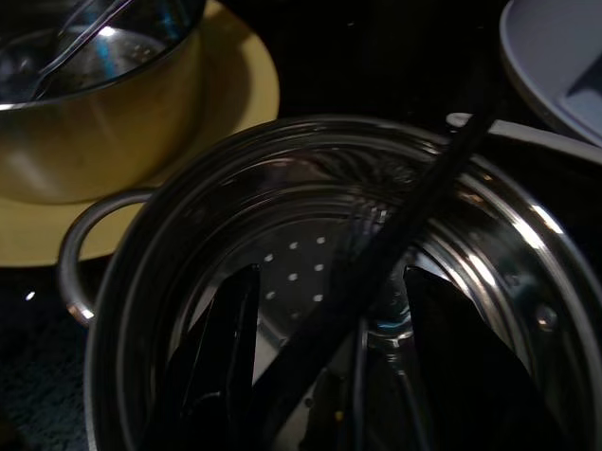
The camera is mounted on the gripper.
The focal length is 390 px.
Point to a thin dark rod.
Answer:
(396, 236)
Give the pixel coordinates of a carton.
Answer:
no carton in this image
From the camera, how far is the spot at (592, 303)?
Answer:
12.0 centimeters
